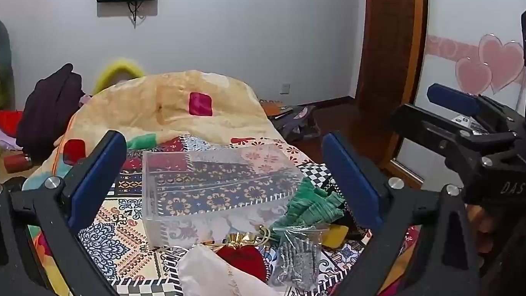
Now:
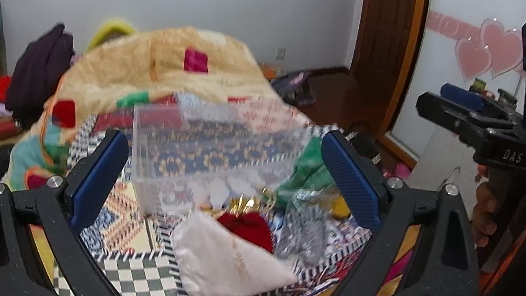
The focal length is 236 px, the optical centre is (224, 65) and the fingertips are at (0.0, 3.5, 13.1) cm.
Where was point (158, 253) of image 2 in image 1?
[165, 280]
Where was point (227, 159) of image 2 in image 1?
[229, 198]
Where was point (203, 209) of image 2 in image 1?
[205, 243]
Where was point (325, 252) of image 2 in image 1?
[316, 280]
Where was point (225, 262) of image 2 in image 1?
[222, 288]
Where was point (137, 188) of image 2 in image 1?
[146, 225]
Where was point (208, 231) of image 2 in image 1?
[209, 261]
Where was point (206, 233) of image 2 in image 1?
[206, 263]
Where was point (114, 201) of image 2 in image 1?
[125, 235]
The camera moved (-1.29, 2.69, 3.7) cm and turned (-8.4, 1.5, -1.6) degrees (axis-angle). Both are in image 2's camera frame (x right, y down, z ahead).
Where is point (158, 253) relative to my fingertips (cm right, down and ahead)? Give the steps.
Match in image 1: (165, 280)
Lens distortion: too large to triangulate
Depth by eye ≈ 19.6 cm
Right of the camera ≈ -7.5 cm
Down from the camera ≈ 21.3 cm
Offset = (right, down, depth) - fingertips = (-7.5, 21.3, 19.6) - (0.0, 3.5, 13.1) = (-7.5, 17.8, 6.5) cm
Between the fingers? no
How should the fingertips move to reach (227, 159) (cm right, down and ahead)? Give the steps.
Match in image 1: (229, 198)
Lens distortion: too large to triangulate
Depth by eye ≈ 37.1 cm
Right of the camera ≈ 0.5 cm
Down from the camera ≈ 15.6 cm
Offset = (right, down, depth) - fingertips = (0.5, 15.6, 37.1) - (0.0, 3.5, 13.1) = (0.5, 12.1, 24.0) cm
Between the fingers? no
